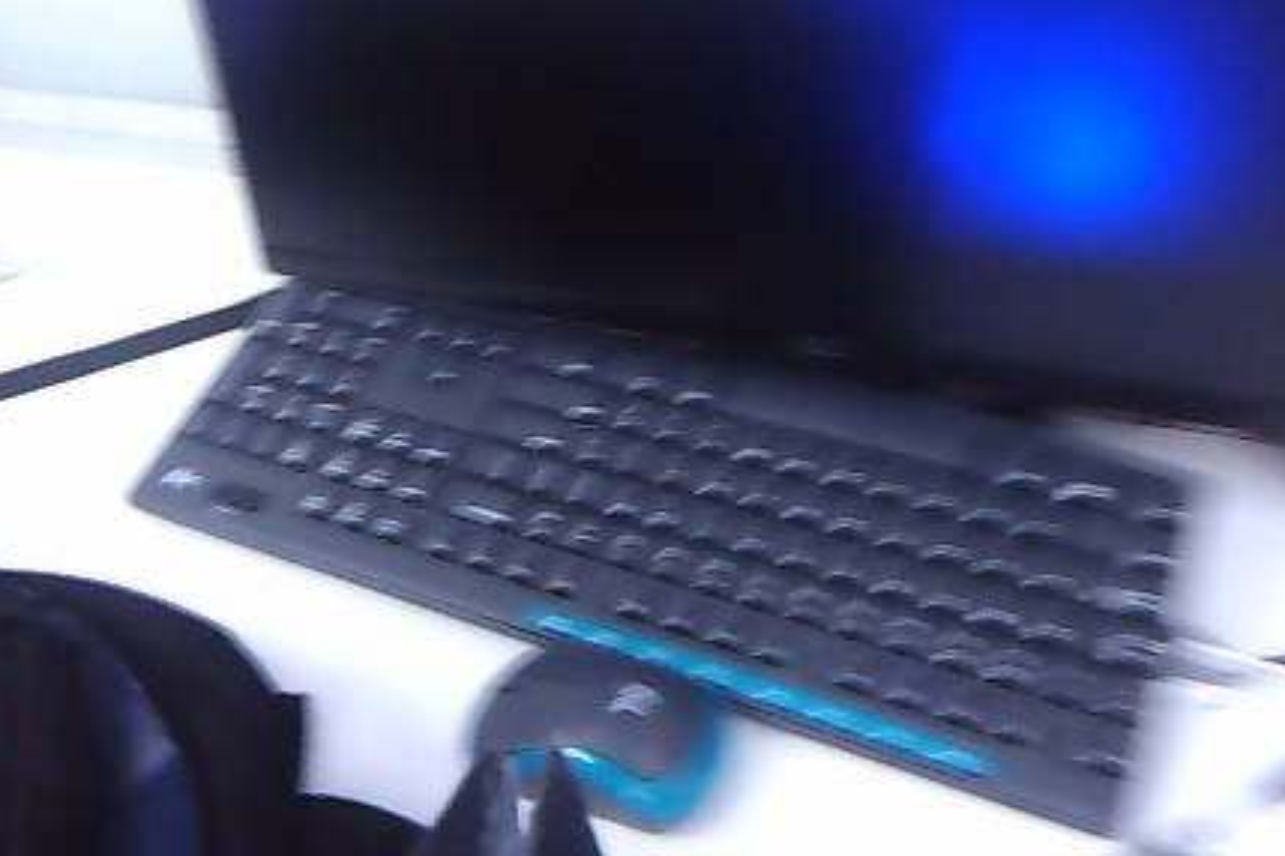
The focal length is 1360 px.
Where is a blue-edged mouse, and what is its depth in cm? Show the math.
Pixel: (636, 734)
Endpoints: (503, 678), (707, 779)
Size in the image = sqrt((707 - 503)^2 + (779 - 678)^2) = 228 px
Actual size ≈ 8.2 cm
Distance from the camera = focal length * actual size / size in the image = 1360 * 8.2 / 228 = 48.9 cm
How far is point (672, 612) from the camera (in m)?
0.514
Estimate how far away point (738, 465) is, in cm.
55.6
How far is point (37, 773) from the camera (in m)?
0.399
